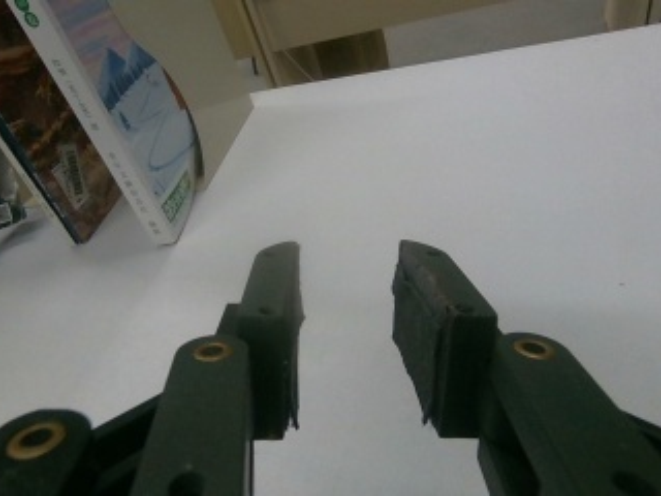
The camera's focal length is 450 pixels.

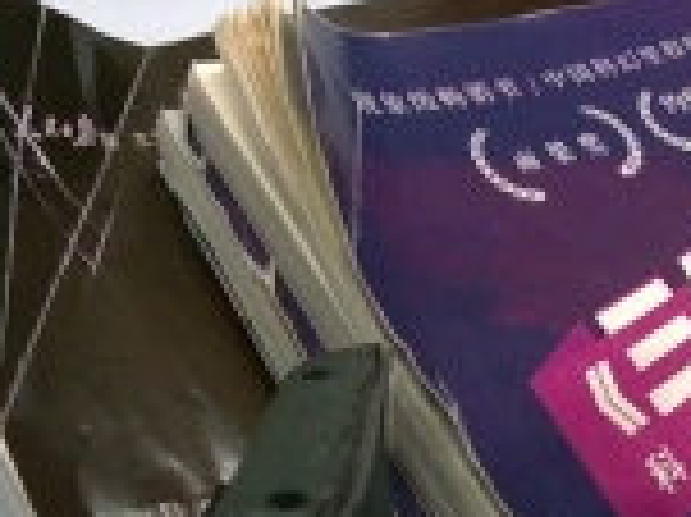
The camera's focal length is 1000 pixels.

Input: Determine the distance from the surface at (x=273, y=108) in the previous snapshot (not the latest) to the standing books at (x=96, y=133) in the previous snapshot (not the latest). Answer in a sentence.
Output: Measured in 3D, the distance from the surface at (x=273, y=108) in the previous snapshot (not the latest) to the standing books at (x=96, y=133) in the previous snapshot (not the latest) is 199 mm.
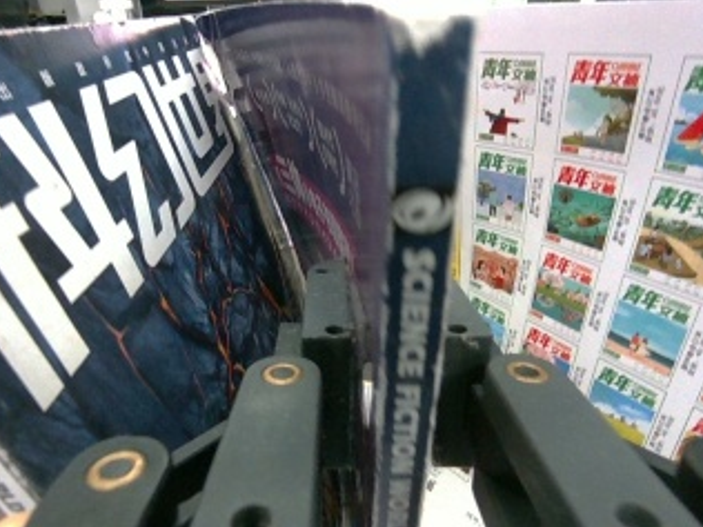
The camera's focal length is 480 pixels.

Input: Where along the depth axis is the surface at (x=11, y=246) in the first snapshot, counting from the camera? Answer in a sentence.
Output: The photo places the surface at (x=11, y=246) in the first snapshot at a depth of 367 mm.
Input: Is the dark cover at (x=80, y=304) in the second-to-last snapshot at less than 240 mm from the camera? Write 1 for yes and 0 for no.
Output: 1
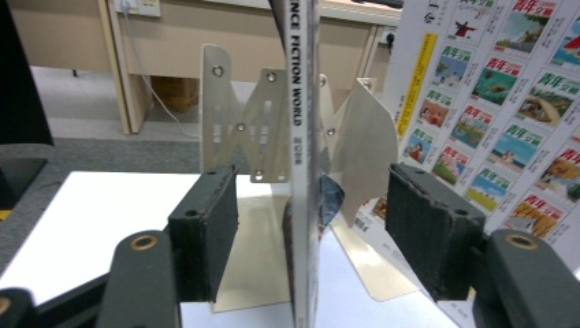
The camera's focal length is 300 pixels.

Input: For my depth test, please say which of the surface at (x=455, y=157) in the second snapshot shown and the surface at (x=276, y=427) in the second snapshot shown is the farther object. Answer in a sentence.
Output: Depth comparison of the surface at (x=455, y=157) in the second snapshot shown and the surface at (x=276, y=427) in the second snapshot shown: the farther is the surface at (x=455, y=157) in the second snapshot shown.
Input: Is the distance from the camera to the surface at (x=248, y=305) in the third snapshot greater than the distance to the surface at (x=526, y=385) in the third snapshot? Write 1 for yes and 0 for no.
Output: 1
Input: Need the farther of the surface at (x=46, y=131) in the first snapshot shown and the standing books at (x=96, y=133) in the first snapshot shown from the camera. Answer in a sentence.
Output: Between the surface at (x=46, y=131) in the first snapshot shown and the standing books at (x=96, y=133) in the first snapshot shown, the object deeper in the scene is the surface at (x=46, y=131) in the first snapshot shown.
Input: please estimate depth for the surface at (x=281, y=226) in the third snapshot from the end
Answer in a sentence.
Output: Seen from the camera, the surface at (x=281, y=226) in the third snapshot from the end lies at a depth of 106 mm.
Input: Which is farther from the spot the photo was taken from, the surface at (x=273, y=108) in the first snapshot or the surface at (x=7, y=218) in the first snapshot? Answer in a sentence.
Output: Depth comparison of the surface at (x=273, y=108) in the first snapshot and the surface at (x=7, y=218) in the first snapshot: the farther is the surface at (x=273, y=108) in the first snapshot.
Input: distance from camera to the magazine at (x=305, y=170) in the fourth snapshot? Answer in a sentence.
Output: The z-distance from the camera to the magazine at (x=305, y=170) in the fourth snapshot is 112 mm.
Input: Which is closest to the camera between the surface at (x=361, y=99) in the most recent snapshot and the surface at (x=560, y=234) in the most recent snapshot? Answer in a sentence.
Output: Measured from the camera, the closer of the surface at (x=361, y=99) in the most recent snapshot and the surface at (x=560, y=234) in the most recent snapshot is the surface at (x=560, y=234) in the most recent snapshot.
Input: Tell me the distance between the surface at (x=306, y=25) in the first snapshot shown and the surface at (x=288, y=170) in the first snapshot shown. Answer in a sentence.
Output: Between the surface at (x=306, y=25) in the first snapshot shown and the surface at (x=288, y=170) in the first snapshot shown, the distance is 1459 mm.
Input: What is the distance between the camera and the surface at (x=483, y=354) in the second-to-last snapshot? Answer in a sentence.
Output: The surface at (x=483, y=354) in the second-to-last snapshot lies at roughly 77 mm from the camera.
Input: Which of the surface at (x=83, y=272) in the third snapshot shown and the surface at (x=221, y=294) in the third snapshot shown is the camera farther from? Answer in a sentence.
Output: Of the surface at (x=83, y=272) in the third snapshot shown and the surface at (x=221, y=294) in the third snapshot shown, the more distant from the viewpoint is the surface at (x=221, y=294) in the third snapshot shown.
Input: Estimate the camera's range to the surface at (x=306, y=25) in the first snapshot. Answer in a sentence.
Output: The camera sees the surface at (x=306, y=25) in the first snapshot at a depth of 1587 mm.
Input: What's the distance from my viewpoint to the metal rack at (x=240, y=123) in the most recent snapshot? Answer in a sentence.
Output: Looking through the camera, the metal rack at (x=240, y=123) in the most recent snapshot is about 298 mm away.
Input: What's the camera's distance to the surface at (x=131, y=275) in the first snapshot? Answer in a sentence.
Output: The surface at (x=131, y=275) in the first snapshot has a depth from the camera of 286 mm.
